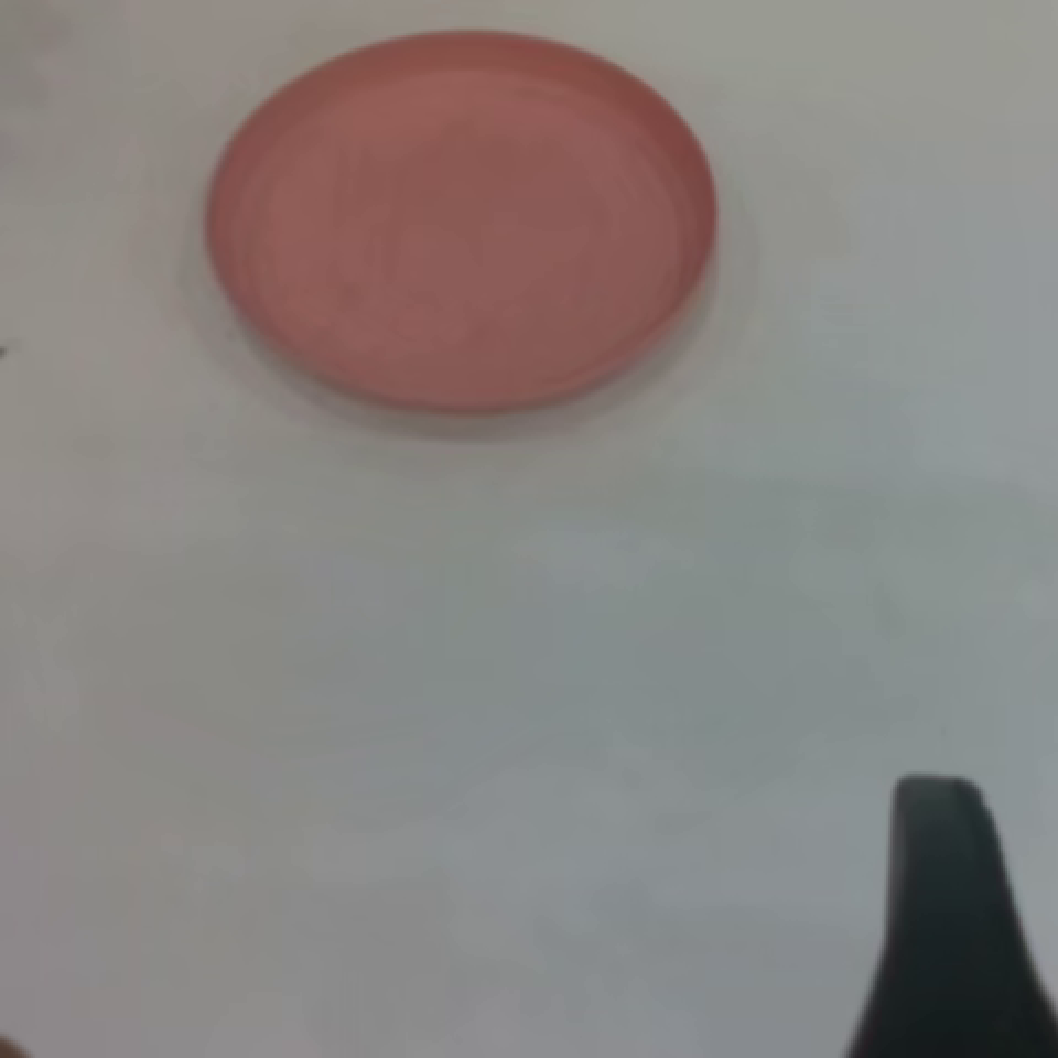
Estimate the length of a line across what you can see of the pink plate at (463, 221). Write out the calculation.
Physical size ≈ 20.6 cm
Opposite edges: (208, 221), (715, 221)
Size in the image = 715 - 208 = 507 px
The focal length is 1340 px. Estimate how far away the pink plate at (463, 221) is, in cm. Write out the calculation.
Distance = focal length × physical size / size in the image = 1340 × 20.6 / 507 = 54.4 cm
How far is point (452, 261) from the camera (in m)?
0.553
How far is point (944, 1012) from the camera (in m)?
0.087
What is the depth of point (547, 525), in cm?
49.3
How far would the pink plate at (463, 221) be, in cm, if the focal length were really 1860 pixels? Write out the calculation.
Distance = focal length × physical size / size in the image = 1860 × 20.6 / 507 = 75.6 cm
